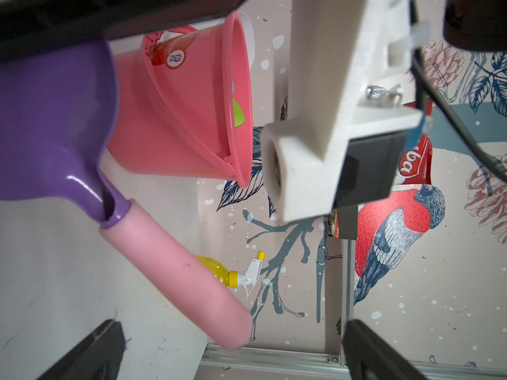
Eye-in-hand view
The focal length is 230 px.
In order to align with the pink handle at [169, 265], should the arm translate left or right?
Looks like left.
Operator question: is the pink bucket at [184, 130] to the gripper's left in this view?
yes
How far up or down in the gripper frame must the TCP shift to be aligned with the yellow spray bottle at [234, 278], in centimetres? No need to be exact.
Go 24 centimetres down.
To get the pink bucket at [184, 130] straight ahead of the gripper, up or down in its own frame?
Shift up.
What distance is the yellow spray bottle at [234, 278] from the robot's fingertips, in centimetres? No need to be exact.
I'd put it at 37 centimetres.
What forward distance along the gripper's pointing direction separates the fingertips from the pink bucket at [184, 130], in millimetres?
172 millimetres forward.
